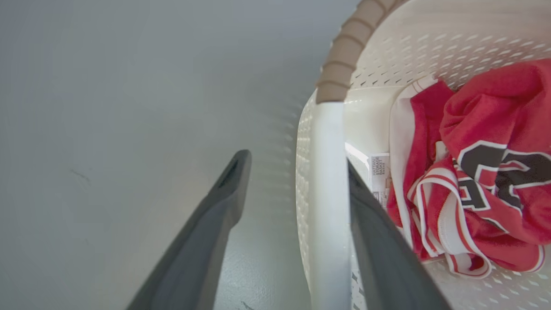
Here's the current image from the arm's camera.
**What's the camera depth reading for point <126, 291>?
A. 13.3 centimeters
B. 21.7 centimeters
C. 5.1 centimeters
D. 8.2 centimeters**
B.

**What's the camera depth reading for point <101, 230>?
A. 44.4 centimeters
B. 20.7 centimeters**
B.

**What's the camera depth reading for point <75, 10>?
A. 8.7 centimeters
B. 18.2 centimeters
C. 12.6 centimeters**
B.

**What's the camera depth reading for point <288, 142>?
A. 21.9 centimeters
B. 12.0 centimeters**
A.

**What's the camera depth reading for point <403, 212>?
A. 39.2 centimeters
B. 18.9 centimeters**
B.

